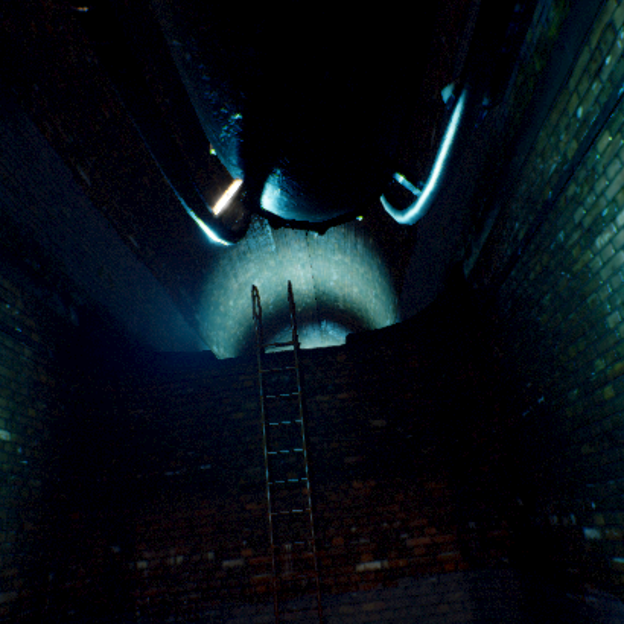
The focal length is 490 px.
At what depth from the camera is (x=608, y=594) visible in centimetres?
307

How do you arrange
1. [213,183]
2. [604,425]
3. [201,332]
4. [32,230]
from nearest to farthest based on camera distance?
[604,425]
[32,230]
[213,183]
[201,332]

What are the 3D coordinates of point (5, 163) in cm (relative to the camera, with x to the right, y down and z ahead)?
(-294, -139, 497)

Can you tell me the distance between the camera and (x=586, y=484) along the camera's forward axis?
3.26 meters

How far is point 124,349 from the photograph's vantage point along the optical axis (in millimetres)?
6005

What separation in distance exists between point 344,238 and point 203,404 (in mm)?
7234

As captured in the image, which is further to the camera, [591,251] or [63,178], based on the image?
[63,178]

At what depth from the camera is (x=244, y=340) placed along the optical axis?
50.4ft

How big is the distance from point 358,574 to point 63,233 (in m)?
5.04

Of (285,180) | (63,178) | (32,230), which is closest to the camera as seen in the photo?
(285,180)

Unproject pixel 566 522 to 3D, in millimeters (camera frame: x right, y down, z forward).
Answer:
(2000, 1657, 3597)

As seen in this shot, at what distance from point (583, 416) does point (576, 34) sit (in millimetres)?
2395

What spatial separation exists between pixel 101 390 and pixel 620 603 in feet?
17.5

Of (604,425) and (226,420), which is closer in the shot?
(604,425)

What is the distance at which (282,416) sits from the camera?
5601 millimetres

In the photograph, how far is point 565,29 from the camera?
3.15 metres

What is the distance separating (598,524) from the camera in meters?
3.14

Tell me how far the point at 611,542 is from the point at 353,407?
3.00 metres

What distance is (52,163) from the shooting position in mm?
5850

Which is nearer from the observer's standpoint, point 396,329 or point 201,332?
point 396,329

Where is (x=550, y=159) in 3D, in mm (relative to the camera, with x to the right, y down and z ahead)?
(1682, -1058, 3497)

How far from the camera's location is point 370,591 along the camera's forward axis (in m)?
4.77

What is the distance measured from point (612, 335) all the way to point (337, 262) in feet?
34.8
